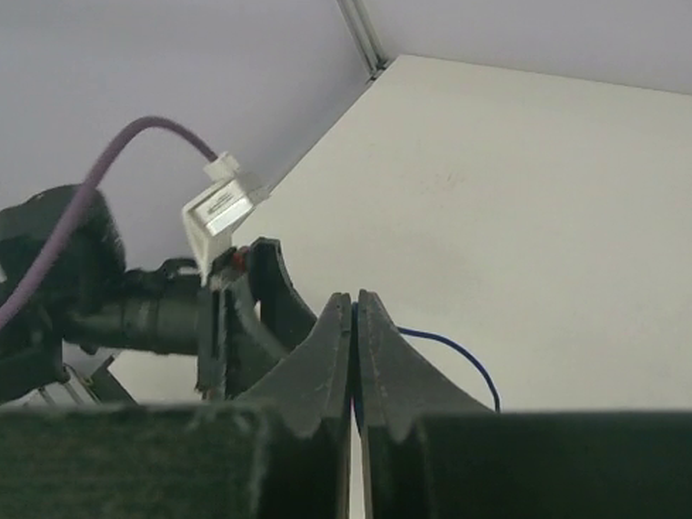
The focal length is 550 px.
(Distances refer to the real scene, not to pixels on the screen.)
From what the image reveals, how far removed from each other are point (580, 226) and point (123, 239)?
62.6 centimetres

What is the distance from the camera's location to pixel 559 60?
2.467 ft

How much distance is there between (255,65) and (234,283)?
0.610 meters

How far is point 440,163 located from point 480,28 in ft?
0.733

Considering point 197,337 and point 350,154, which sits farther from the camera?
point 350,154

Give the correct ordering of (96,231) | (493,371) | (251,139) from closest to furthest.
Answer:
(96,231) → (493,371) → (251,139)

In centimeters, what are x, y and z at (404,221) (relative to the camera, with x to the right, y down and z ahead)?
(7.7, -5.1, 72.8)

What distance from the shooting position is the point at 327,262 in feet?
2.421

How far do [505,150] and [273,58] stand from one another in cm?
40.6

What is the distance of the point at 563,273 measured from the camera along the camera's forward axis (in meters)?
0.590

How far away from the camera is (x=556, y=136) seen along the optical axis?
2.330 ft

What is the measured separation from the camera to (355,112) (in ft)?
3.014

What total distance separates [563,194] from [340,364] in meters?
0.621

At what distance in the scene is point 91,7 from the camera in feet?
2.212

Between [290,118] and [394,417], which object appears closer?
[394,417]

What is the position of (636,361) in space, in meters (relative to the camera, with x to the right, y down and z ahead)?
(0.270, 0.095, 0.507)

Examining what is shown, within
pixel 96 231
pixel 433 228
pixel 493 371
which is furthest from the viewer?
pixel 433 228

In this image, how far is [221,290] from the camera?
355 millimetres

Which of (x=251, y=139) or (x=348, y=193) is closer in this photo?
(x=348, y=193)

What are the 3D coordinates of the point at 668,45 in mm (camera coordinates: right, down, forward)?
(384, -254, 632)

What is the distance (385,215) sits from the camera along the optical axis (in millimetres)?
747

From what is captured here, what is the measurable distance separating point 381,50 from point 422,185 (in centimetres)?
37.4

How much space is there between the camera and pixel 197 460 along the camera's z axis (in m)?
0.032
